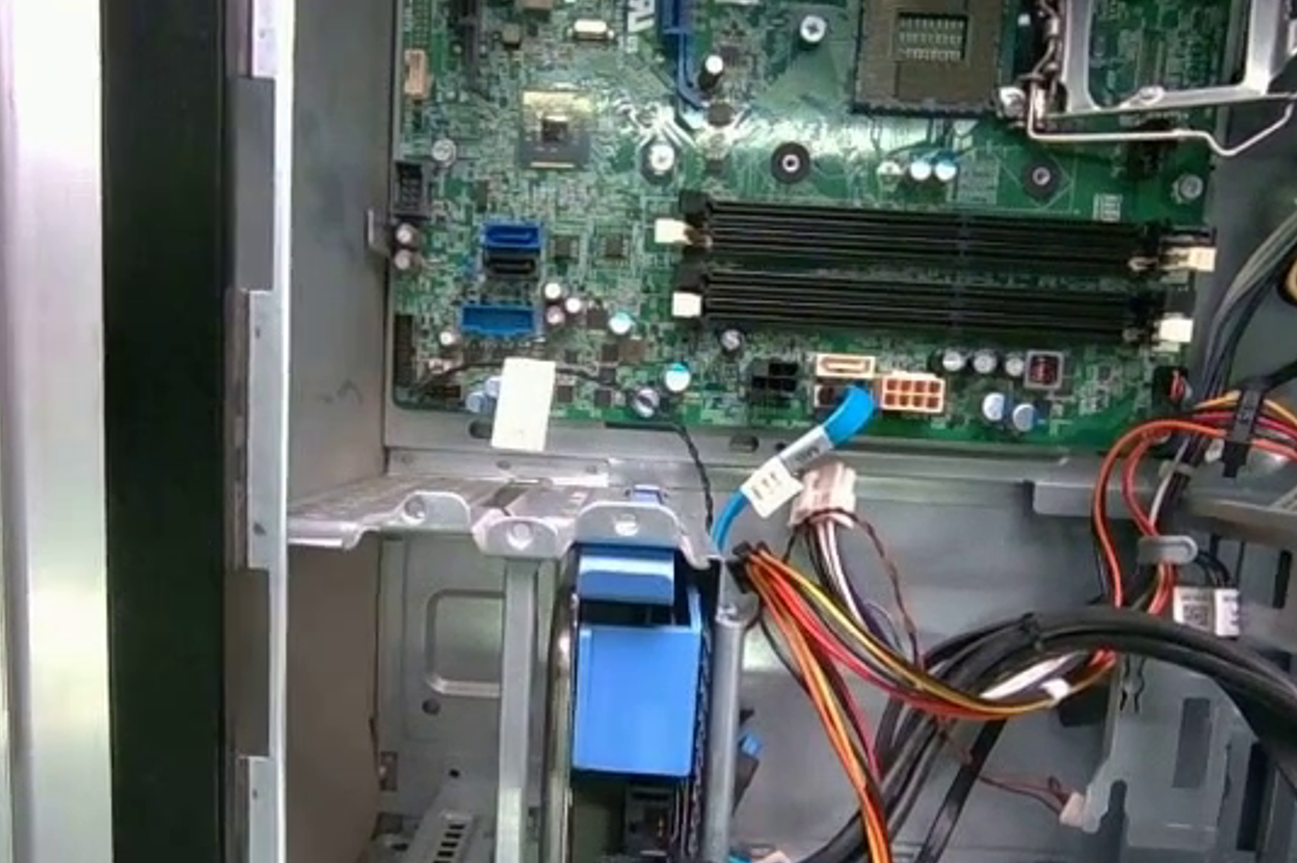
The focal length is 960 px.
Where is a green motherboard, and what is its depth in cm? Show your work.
Location: (760, 73)
Edges: (399, 160), (1203, 199)
Size in pixels = √((1203 − 399)² + (199 − 160)²) = 805 px
Actual size ≈ 24.0 cm
Depth = focal length × actual size ÷ size in pixels = 960 × 24.0 ÷ 805 = 28.6 cm
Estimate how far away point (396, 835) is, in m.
0.306
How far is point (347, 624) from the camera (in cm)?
28.5
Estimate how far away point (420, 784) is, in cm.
33.0
